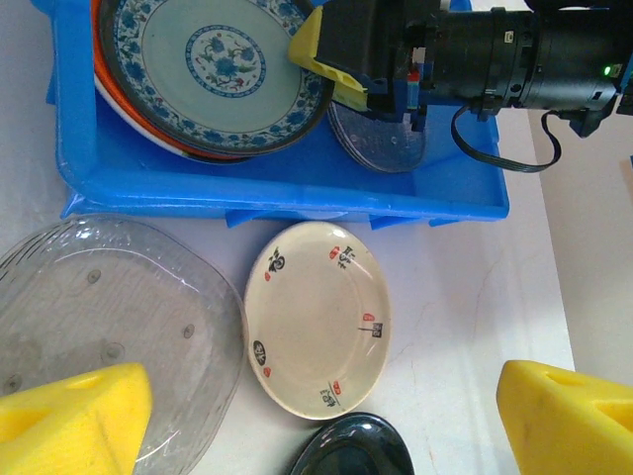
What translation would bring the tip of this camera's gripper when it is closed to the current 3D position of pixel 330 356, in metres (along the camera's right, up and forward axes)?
(0.010, -0.065, 0.229)

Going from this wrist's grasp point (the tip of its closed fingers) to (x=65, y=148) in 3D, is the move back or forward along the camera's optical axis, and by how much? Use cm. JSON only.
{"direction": "forward", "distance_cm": 4.8}

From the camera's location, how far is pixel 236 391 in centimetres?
26.8

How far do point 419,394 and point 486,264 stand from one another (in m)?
0.221

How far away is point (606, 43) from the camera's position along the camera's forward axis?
8.06 inches

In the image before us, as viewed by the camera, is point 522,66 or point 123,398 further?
point 522,66

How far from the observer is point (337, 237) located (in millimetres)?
338

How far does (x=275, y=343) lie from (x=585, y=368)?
67.2 centimetres

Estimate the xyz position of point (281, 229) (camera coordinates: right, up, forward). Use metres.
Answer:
(-0.029, 0.006, 0.315)

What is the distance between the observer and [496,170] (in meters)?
0.372

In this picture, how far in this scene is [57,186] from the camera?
22.1cm

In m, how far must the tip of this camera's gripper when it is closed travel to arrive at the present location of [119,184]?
0.112

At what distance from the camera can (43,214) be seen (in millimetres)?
214

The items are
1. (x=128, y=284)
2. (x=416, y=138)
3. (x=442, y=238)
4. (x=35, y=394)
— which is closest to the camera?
(x=35, y=394)

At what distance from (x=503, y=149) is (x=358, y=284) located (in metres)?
0.425

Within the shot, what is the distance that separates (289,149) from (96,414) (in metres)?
0.279

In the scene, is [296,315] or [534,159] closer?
[296,315]

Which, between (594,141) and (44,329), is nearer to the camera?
(44,329)

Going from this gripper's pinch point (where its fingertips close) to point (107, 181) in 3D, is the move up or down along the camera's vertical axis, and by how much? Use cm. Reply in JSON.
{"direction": "up", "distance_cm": 5.6}

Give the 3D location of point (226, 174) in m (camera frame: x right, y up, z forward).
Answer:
(-0.067, 0.046, 0.286)

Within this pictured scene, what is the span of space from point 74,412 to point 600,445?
0.089 m

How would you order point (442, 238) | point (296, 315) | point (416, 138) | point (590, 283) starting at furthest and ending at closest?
point (590, 283) > point (442, 238) > point (416, 138) > point (296, 315)

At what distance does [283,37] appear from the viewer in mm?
290

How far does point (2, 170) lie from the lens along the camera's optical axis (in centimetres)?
20.5

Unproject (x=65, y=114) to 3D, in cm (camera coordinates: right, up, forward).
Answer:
(-9.4, 4.6, 14.3)

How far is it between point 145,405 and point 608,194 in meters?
0.811

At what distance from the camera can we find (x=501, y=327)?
1.719ft
